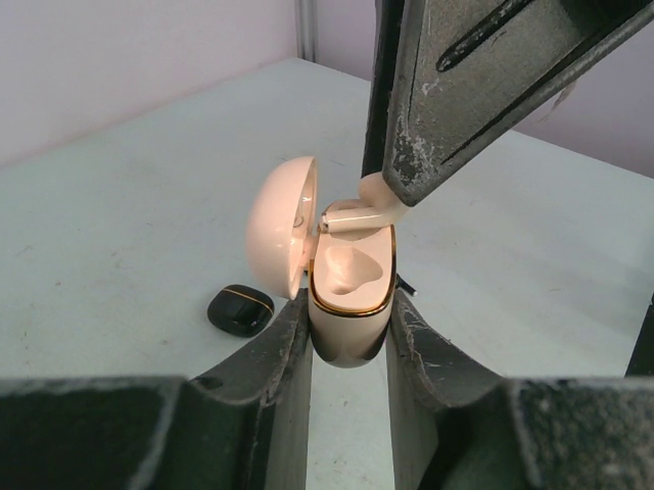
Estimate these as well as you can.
Operator: Tell me whether the black case seen at [241, 309] is closer to the camera than the spot at [245, 414]. Write 1 for yes and 0 for no.
Robot: 0
Operator: What's the depth to the cream charging case seen at [353, 297]?
Robot: 0.108 metres
Operator: Tell me the depth offset from the spot at [217, 329] to the spot at [181, 75].
Robot: 0.324 metres
Operator: How far away from the viewer does the spot at [108, 374] sit?
Robot: 0.359 metres
Operator: Would the spot at [1, 93] be more than 1 metre from the camera in this shot? Write 1 for yes and 0 for no.
Robot: 0
Operator: How far off is the black case seen at [241, 309] from the spot at [130, 207]?
Robot: 0.228 metres
